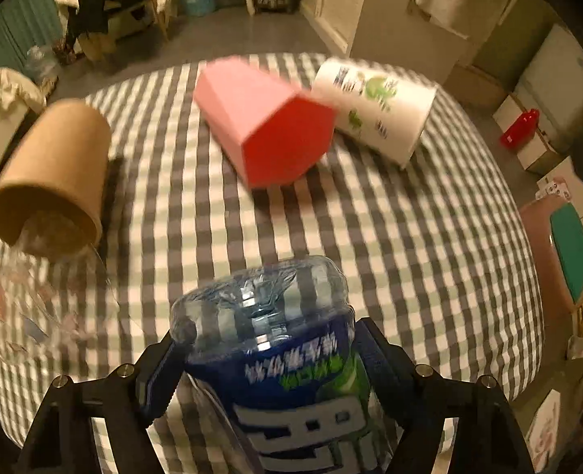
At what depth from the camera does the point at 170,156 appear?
16.3 cm

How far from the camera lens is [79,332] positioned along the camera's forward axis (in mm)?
109

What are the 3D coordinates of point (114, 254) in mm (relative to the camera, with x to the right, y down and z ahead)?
(-114, 10, 132)

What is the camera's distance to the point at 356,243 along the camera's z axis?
152 mm

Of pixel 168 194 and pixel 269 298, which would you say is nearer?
pixel 269 298

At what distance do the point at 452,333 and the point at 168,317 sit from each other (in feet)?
0.594

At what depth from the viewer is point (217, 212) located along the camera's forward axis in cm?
14.9

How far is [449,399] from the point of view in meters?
0.054

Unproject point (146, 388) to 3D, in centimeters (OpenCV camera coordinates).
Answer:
(-4.5, 4.7, 5.8)

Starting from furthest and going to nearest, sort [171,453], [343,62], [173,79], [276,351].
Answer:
[173,79]
[343,62]
[171,453]
[276,351]

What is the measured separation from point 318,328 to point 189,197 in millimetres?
123

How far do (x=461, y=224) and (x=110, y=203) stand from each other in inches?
10.63

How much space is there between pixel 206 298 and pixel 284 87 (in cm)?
10.4

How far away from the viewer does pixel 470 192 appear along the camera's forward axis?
18.3 cm

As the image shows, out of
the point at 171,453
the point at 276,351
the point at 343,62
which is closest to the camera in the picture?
the point at 276,351

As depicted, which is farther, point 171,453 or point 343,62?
point 343,62

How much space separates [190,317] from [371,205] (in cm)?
13.3

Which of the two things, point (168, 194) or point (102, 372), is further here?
point (168, 194)

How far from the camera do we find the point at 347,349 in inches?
2.80

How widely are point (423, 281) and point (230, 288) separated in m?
0.129

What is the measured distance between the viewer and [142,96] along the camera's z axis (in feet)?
0.625

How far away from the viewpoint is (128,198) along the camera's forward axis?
14.7 cm

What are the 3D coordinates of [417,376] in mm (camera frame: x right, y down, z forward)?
(43, 45, 66)
